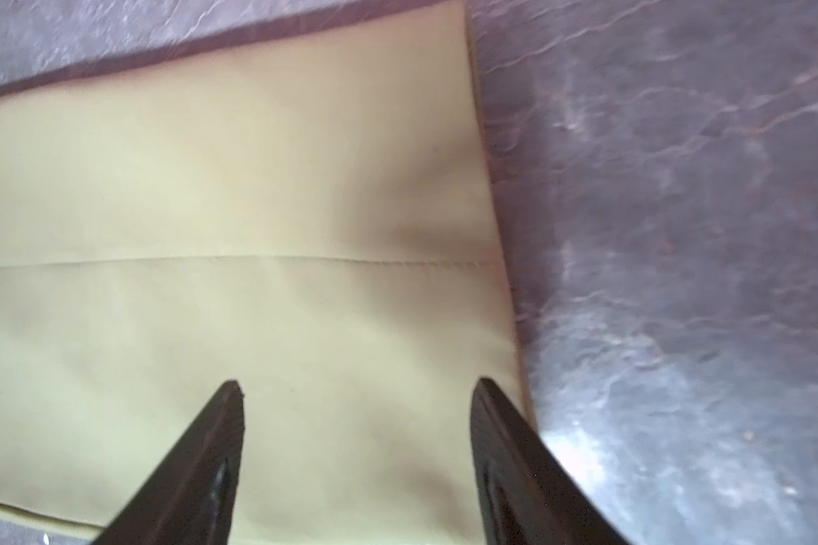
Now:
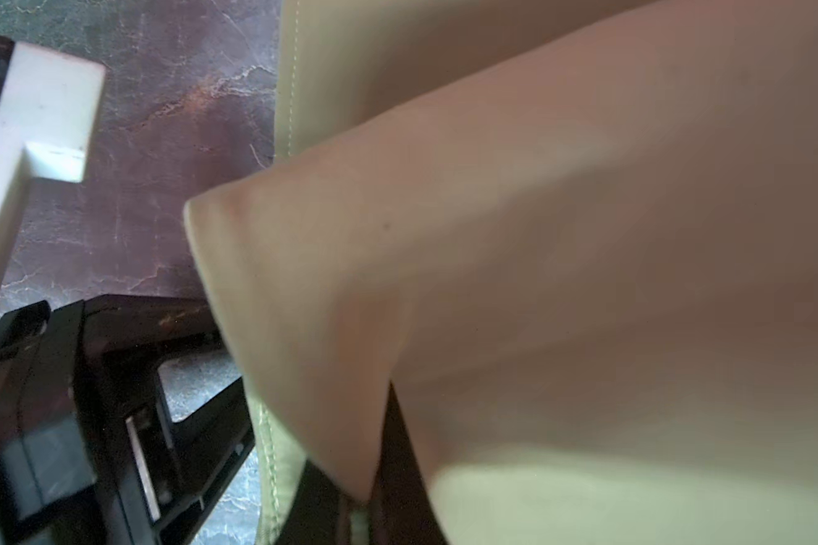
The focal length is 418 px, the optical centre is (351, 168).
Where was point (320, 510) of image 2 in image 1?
on the gripper
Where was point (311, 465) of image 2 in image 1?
on the gripper
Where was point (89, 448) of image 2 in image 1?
out of view
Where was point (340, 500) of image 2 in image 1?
on the gripper
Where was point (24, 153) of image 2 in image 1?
out of view
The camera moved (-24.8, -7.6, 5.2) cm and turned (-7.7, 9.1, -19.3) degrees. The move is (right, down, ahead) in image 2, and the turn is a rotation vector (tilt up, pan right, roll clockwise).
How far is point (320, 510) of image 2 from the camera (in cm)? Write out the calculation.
Same point in image 1: it moves with the camera, so can't triangulate
Depth by eye ~ 6.1 cm
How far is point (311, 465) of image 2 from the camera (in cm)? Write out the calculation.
Same point in image 1: it moves with the camera, so can't triangulate
Depth by eye ~ 6.9 cm
